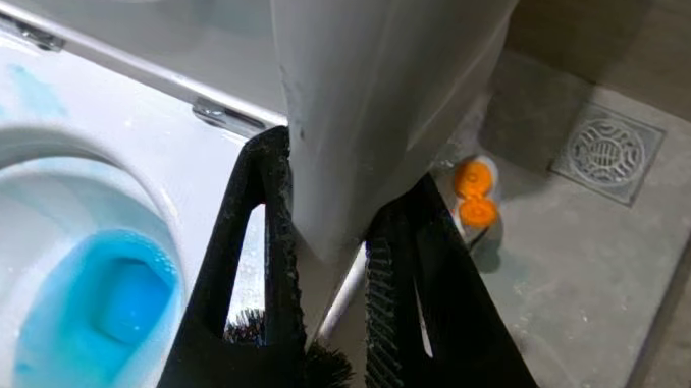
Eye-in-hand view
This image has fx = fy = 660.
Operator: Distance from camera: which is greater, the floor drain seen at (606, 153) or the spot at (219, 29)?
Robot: The floor drain seen at (606, 153), it's more distant.
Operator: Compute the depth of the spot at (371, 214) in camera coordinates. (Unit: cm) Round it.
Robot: Roughly 10 cm from the viewpoint.
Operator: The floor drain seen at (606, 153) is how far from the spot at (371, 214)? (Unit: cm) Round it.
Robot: The distance is about 80 cm.
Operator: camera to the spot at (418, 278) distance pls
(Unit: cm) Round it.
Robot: About 9 cm from the camera.
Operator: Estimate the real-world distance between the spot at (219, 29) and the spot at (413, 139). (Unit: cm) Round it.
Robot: Somewhere around 25 cm.
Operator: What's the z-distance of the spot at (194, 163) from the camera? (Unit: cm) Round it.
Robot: The depth is 42 cm.
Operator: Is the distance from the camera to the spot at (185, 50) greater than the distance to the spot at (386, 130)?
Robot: yes
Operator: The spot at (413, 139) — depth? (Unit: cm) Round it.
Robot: 8 cm.
